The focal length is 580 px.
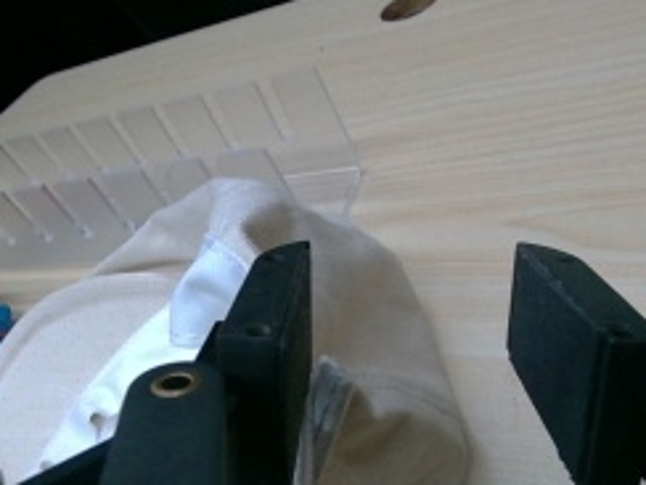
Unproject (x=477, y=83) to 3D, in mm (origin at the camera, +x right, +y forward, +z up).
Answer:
(94, 343, 96)

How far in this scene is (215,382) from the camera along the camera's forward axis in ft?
0.228

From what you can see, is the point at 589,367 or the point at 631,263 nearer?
the point at 589,367

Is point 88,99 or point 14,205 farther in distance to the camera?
point 88,99

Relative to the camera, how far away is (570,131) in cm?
27.8

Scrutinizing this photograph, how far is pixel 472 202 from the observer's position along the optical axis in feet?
0.891

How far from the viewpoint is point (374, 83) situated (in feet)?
1.302

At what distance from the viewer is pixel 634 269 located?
0.209 metres

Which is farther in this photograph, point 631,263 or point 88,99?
point 88,99

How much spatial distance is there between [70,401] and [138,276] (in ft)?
0.214

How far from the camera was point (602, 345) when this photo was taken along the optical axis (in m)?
0.069

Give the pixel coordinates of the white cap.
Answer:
(385,332)

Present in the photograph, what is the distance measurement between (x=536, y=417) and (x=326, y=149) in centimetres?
19.1

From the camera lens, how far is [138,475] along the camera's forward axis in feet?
0.182

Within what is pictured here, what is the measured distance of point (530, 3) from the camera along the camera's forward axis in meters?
0.386

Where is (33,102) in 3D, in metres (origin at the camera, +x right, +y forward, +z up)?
(-0.354, 0.731, 0.172)

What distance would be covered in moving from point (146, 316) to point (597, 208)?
0.210 metres

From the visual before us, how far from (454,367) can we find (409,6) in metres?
0.348
